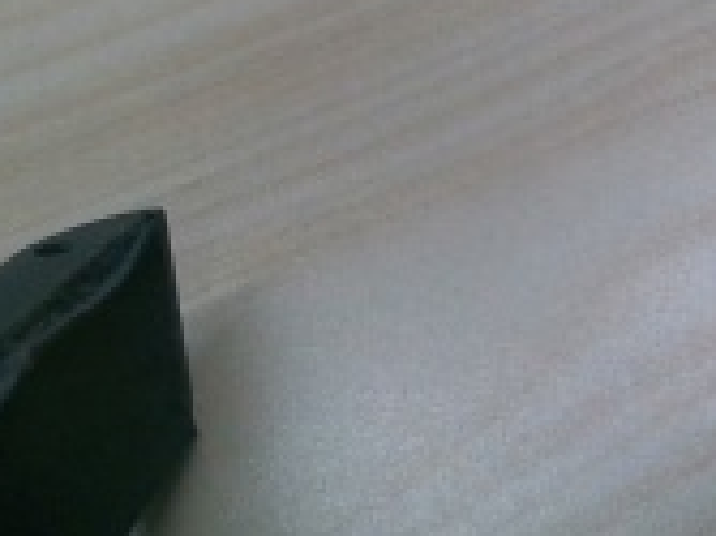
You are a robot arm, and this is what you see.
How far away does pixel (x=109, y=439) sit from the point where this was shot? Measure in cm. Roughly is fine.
8

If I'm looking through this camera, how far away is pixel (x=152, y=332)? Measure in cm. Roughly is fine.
8

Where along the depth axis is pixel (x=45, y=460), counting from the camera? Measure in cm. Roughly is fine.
7

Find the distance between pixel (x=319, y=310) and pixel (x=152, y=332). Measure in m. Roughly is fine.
0.03

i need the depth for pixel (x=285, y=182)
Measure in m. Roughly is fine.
0.11

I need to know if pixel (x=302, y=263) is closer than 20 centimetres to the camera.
Yes.

